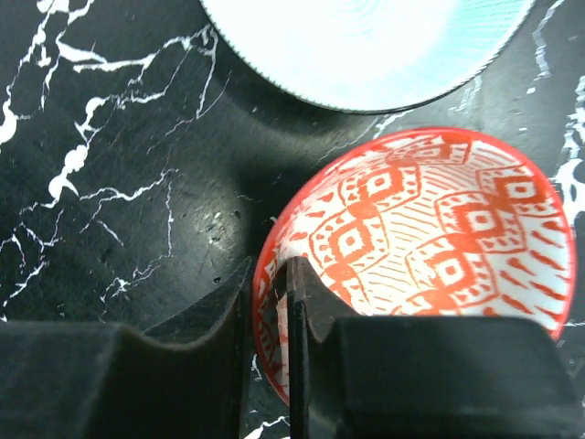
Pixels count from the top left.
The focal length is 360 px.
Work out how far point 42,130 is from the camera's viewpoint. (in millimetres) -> 164 millimetres
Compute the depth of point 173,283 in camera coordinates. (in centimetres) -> 17.9 centimetres
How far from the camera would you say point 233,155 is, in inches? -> 6.6 inches
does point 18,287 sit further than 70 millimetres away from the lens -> yep
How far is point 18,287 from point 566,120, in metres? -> 0.280 metres
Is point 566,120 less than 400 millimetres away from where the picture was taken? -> yep
